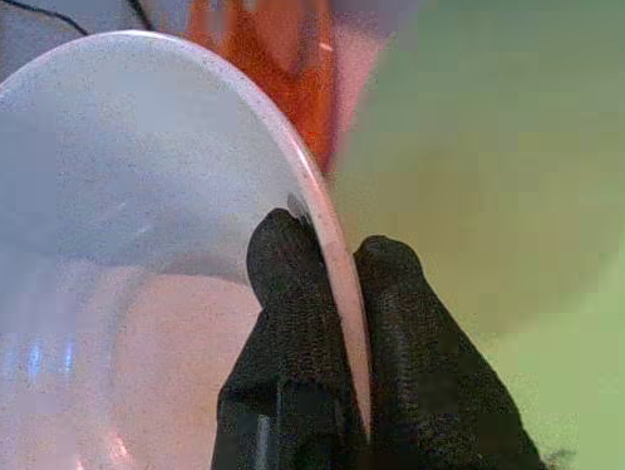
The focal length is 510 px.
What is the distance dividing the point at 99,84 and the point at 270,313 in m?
0.080

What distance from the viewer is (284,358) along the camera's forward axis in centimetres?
6.3

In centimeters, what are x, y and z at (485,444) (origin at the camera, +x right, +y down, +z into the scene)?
(2.0, 2.4, 5.8)

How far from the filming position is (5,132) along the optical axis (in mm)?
134

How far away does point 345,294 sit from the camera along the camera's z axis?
7.4cm

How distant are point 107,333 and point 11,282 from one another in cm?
3.5

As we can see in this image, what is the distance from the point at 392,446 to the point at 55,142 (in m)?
0.121

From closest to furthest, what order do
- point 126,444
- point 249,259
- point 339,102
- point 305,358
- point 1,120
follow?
point 305,358, point 249,259, point 1,120, point 126,444, point 339,102

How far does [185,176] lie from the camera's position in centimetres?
13.5

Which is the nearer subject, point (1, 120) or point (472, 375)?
point (472, 375)

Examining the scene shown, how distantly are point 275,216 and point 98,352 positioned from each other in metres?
0.101

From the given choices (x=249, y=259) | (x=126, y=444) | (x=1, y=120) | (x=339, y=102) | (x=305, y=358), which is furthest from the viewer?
(x=339, y=102)

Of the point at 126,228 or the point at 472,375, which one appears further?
the point at 126,228

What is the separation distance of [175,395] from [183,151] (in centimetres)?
7.1

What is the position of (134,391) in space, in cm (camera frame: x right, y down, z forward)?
(-5.5, 4.9, 15.6)

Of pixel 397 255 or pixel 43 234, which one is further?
pixel 43 234

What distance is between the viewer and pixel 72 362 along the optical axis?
0.164 metres

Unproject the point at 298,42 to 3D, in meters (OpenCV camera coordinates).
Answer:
(-0.009, -0.115, 0.305)

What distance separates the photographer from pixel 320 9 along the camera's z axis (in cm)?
29.3

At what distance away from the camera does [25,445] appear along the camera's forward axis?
0.522ft

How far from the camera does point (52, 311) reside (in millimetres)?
164

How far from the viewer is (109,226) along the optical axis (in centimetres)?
15.6
